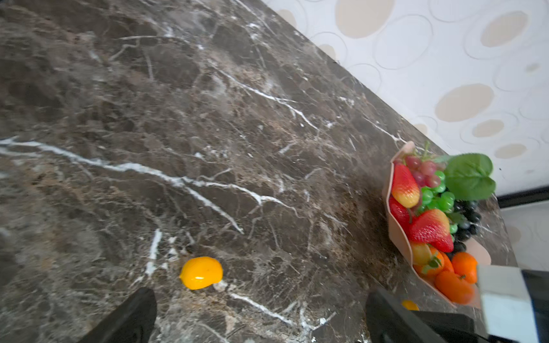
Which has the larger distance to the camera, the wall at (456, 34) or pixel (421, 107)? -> pixel (421, 107)
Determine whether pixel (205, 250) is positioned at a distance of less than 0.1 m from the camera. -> no
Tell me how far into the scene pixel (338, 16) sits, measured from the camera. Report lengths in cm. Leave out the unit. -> 45.5
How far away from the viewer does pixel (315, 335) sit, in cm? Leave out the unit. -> 25.4
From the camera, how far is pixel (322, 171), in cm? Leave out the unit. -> 35.6
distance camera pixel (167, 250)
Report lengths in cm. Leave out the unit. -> 20.4
